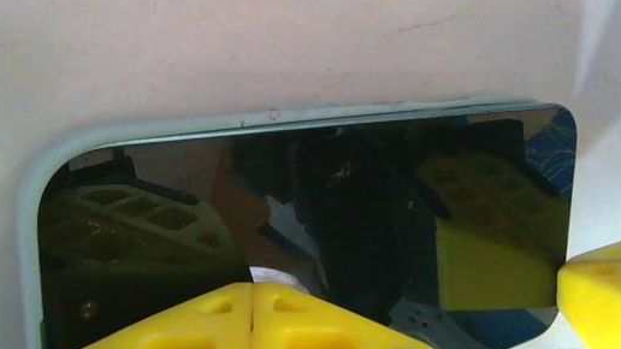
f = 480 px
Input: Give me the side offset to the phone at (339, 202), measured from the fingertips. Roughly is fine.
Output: Probably 2 cm to the right.
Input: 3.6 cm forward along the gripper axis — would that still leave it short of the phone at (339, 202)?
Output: No
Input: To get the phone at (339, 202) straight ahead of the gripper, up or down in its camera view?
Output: In the picture, up.
